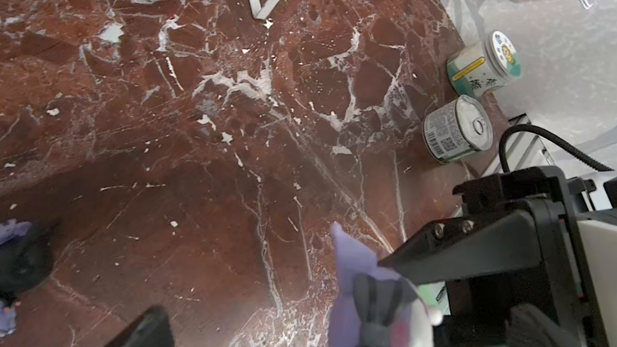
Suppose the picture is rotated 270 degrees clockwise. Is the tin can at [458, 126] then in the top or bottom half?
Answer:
top
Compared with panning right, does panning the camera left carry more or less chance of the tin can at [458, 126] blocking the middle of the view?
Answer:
less
